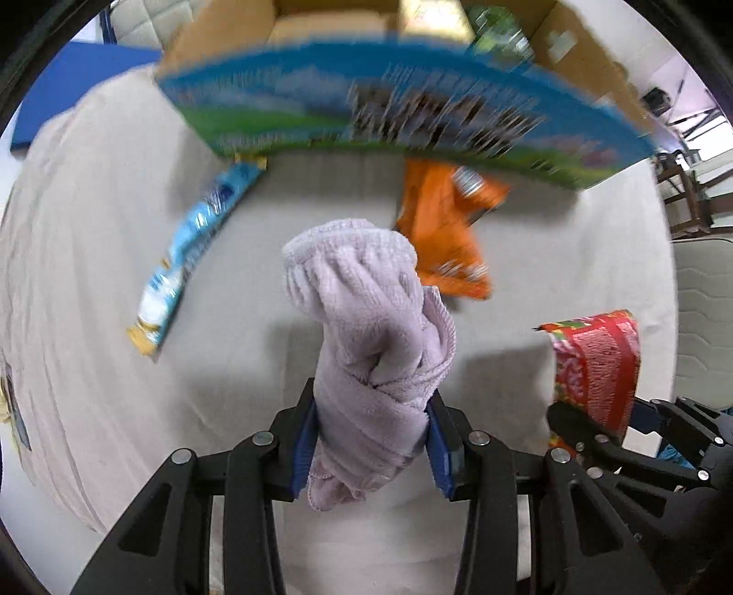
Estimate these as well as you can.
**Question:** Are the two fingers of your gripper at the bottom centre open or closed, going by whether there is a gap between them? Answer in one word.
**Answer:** Open

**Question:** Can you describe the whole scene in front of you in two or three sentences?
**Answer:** I see a table covered with a pale cloth, with a bunched lilac towel between the fingers of my gripper. A blue narrow packet and an orange packet lie on the cloth, and an open cardboard box with a blue and green printed side stands at the far edge. At the right, a red packet is next to another black mechanical part.

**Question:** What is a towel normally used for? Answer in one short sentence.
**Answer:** A towel is normally used for drying or wiping things.

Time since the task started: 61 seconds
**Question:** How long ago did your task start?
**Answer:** 61 seconds ago

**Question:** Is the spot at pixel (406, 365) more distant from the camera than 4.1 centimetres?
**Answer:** yes

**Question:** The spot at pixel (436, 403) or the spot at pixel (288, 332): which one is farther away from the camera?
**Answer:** the spot at pixel (288, 332)

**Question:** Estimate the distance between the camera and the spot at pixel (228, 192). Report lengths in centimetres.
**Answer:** 15.0 centimetres

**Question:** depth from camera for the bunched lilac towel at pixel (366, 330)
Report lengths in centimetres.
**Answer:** 7.5 centimetres

